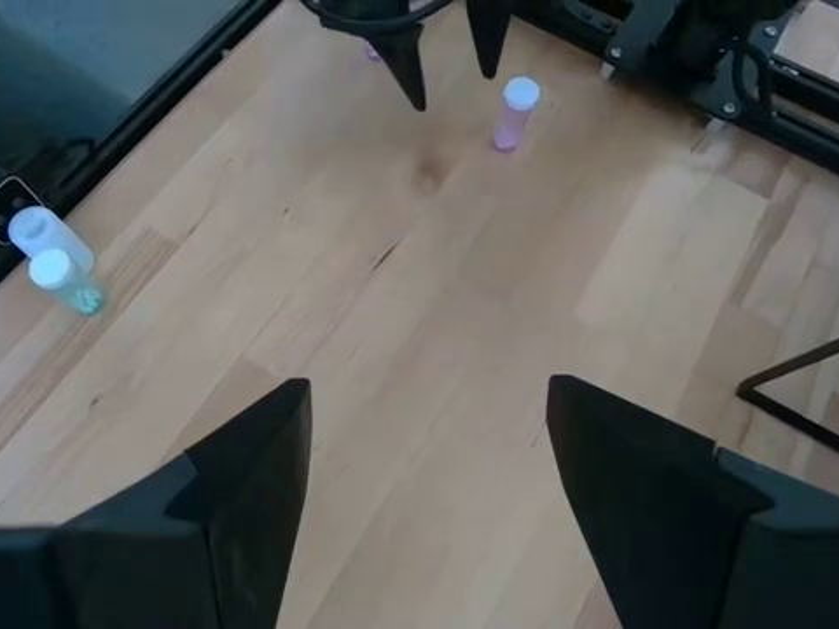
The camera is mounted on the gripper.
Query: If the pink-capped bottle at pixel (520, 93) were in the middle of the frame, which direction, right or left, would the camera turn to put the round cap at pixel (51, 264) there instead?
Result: Left.
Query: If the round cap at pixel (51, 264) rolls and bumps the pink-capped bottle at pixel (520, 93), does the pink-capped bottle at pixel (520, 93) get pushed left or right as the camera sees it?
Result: Right.
